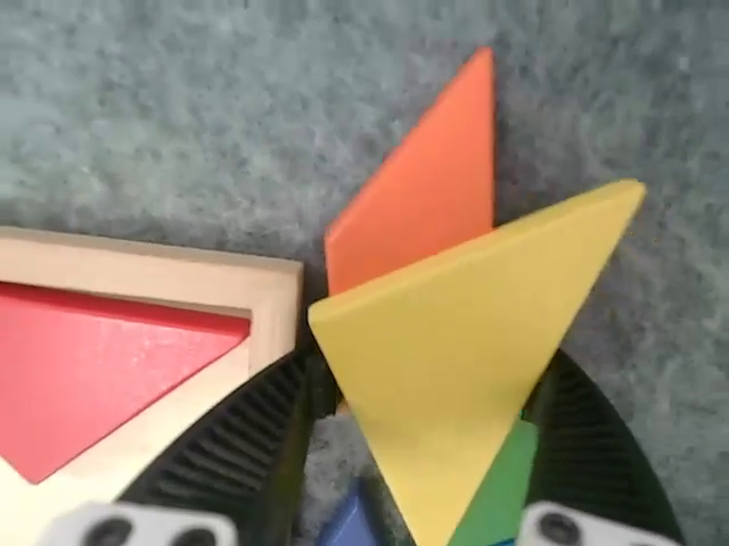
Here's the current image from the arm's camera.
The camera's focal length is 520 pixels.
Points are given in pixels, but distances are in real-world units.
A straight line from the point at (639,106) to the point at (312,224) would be 7.3 cm long.
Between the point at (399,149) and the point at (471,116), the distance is 1.5 cm.
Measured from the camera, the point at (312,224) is 11.6 cm away.
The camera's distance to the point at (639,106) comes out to 10.7 cm.
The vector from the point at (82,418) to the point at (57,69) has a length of 7.8 cm.
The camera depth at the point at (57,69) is 10.9 cm.
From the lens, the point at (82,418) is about 12.1 cm away.
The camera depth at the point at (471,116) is 10.0 cm.
